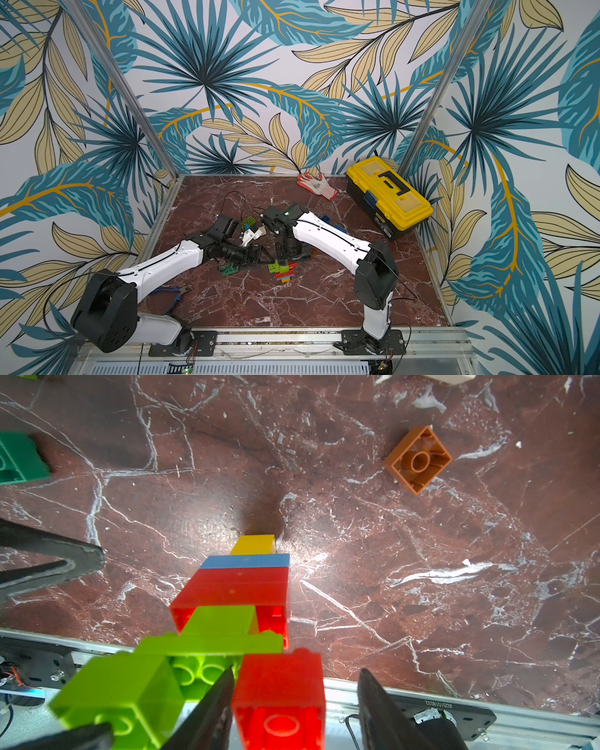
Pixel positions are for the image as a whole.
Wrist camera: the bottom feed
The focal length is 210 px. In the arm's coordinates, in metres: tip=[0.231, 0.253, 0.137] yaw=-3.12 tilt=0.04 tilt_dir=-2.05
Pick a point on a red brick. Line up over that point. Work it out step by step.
Red brick: pixel (278, 696)
Spot straight below the gripper: (296, 680)
Gap right in the image ≈ -0.007 m
Gap up in the image ≈ 0.015 m (measured parallel to the ground, though from here the point appears below the landing spot)
Image right, in the arm's axes = (cos(yaw), sin(yaw)) = (cos(-3.12), sin(-3.12)) = (-1.000, -0.022)
Image up, in the arm's axes = (-sin(yaw), cos(yaw)) = (0.022, -1.000)
Move = gap right · image right + gap up · image up = -0.007 · (-1.000, -0.022) + 0.015 · (0.022, -1.000) = (0.007, -0.015) m
New position = tip + move = (0.231, 0.253) + (0.007, -0.015) = (0.238, 0.238) m
Distance to move = √(0.007² + (-0.015)²) = 0.017 m
Lined up already (within 0.02 m)? 0.017 < 0.02, so yes
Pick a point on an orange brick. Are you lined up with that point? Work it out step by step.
Orange brick: pixel (418, 458)
Spot straight below the gripper: (296, 680)
Gap right in the image ≈ 0.094 m
Gap up in the image ≈ 0.084 m
Image right, in the arm's axes = (cos(yaw), sin(yaw)) = (cos(-3.12), sin(-3.12)) = (-1.000, -0.022)
Image up, in the arm's axes = (-sin(yaw), cos(yaw)) = (0.022, -1.000)
Move = gap right · image right + gap up · image up = 0.094 · (-1.000, -0.022) + 0.084 · (0.022, -1.000) = (-0.092, -0.086) m
New position = tip + move = (0.231, 0.253) + (-0.092, -0.086) = (0.139, 0.167) m
Distance to move = √((-0.092)² + (-0.086)²) = 0.126 m
Lined up (within 0.02 m)? 0.126 ≥ 0.02, so no
